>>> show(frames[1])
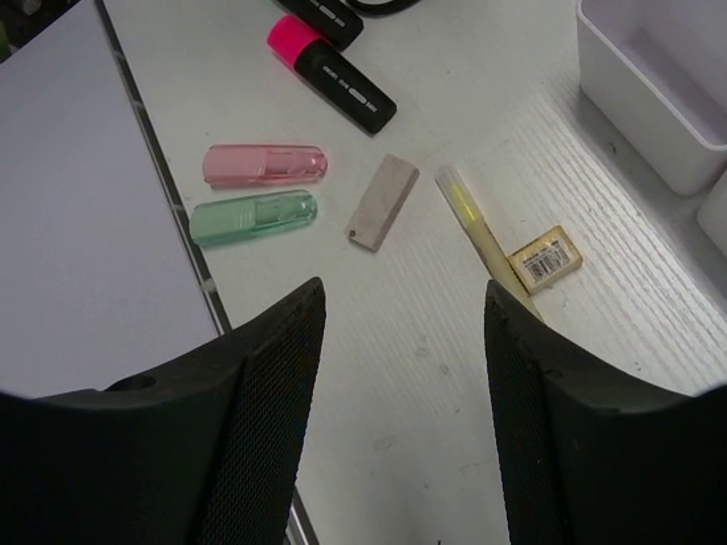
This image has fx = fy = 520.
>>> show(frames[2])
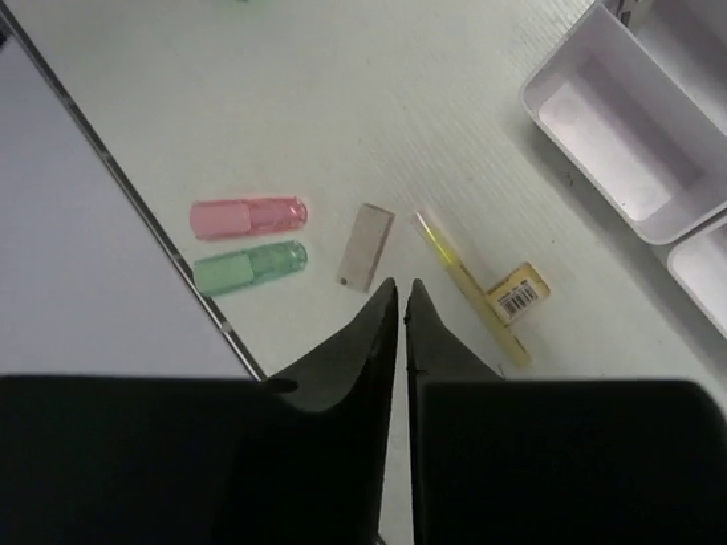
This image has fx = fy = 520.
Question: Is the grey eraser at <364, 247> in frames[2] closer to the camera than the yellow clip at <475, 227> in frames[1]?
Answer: No

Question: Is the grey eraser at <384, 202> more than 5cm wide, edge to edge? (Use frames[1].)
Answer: No

